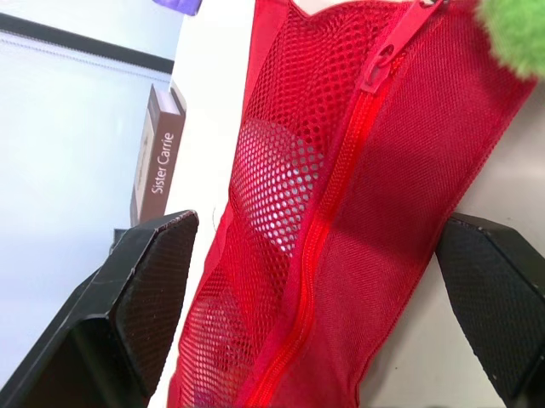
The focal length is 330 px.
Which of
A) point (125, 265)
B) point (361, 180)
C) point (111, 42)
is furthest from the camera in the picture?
point (111, 42)

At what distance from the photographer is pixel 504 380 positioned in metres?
0.067

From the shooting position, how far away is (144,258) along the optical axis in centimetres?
6.8

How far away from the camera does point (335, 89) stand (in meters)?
0.099

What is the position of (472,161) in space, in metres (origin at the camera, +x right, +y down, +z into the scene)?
(0.052, -0.011, 0.086)

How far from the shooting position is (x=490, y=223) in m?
0.082

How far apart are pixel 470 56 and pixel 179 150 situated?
0.439 meters

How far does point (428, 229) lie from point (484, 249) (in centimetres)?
1.9

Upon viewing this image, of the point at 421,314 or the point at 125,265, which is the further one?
the point at 421,314

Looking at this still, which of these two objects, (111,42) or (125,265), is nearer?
(125,265)

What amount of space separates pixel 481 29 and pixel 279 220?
0.074 metres

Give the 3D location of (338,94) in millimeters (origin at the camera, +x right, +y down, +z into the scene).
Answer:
(19, -32, 98)

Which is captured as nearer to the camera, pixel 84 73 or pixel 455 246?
pixel 455 246

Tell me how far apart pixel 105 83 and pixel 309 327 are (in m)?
0.820

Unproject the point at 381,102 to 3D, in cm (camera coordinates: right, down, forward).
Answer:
(2.8, -2.6, 8.6)

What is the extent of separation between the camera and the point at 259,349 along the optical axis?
11.7cm

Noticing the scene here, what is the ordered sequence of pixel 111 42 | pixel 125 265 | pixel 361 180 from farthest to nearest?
pixel 111 42, pixel 361 180, pixel 125 265

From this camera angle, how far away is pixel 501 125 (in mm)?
81

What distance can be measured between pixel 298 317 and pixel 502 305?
0.181 ft

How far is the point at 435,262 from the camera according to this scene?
99 millimetres

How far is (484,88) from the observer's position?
0.080m

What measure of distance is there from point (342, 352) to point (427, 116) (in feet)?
0.251

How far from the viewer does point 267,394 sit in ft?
0.362
